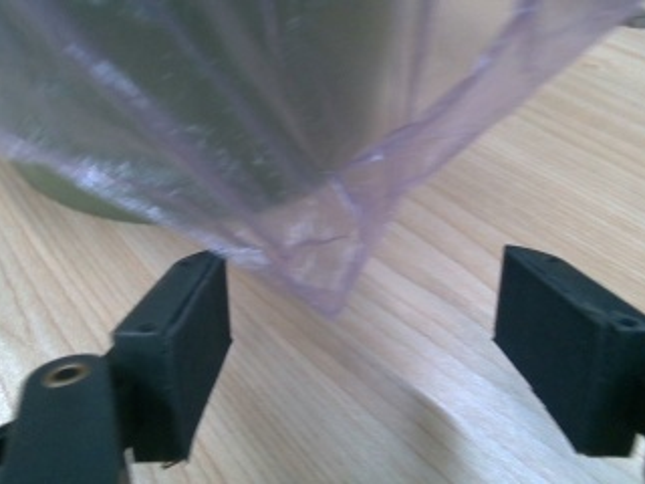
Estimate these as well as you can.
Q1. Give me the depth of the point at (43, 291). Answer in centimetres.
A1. 13.5 cm.

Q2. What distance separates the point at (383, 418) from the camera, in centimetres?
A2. 11.6 cm.

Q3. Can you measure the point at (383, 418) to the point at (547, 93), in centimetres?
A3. 19.5 cm.

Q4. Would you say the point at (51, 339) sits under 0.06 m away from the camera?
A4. No.

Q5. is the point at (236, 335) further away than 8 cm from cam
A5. Yes.

